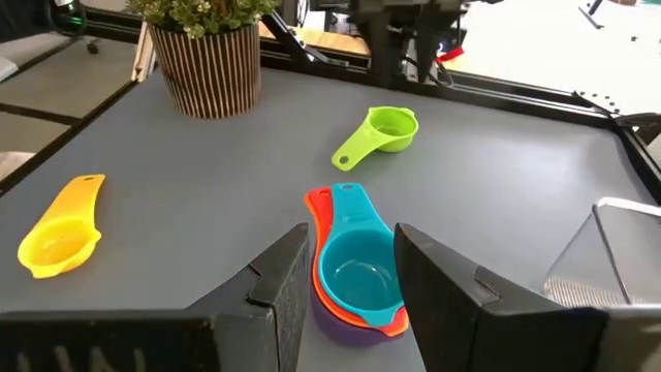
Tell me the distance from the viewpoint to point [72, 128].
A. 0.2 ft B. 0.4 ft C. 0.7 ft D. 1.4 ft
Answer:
D. 1.4 ft
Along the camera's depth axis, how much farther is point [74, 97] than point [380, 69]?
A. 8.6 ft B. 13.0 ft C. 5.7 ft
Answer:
C. 5.7 ft
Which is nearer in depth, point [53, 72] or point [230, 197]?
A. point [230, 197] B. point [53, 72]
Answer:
A. point [230, 197]
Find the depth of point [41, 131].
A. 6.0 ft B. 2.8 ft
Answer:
A. 6.0 ft
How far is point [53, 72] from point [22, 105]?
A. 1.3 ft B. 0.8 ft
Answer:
A. 1.3 ft
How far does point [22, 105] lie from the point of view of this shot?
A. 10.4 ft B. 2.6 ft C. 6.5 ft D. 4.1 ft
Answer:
C. 6.5 ft
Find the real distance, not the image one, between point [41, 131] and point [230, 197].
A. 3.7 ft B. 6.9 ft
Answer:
B. 6.9 ft
